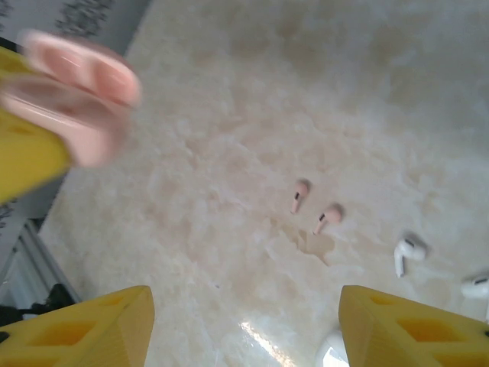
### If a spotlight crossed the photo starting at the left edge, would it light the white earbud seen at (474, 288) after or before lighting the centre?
after

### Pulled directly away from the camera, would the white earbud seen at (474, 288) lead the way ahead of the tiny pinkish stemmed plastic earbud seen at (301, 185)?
no

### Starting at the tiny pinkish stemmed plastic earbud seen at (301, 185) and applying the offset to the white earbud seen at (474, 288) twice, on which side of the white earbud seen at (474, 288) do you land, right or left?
right

